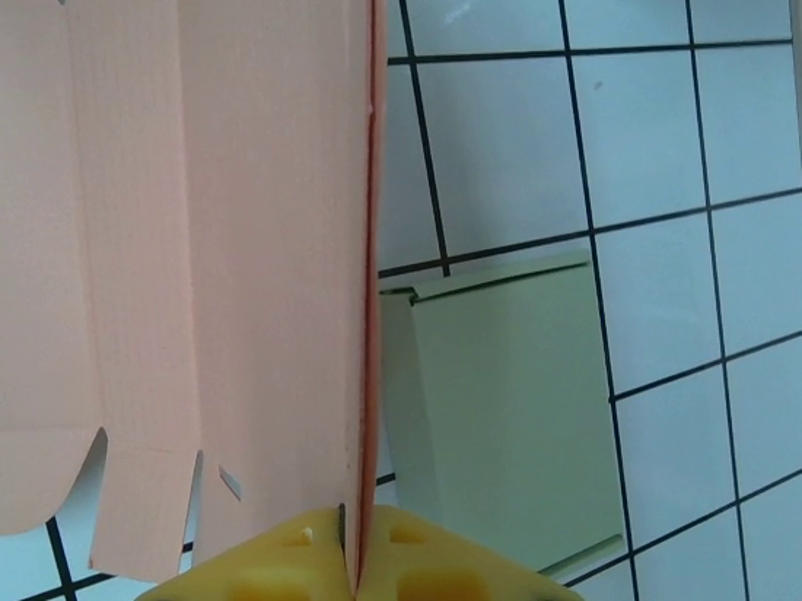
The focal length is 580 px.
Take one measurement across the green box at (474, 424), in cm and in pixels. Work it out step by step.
True size ≈ 11.0 cm
Endpoints: (389, 435), (609, 409)
Size in pixels = √((609 - 389)² + (435 - 409)²) = 222 px
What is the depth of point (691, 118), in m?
0.35
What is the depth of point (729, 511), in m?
0.39
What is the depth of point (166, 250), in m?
0.20
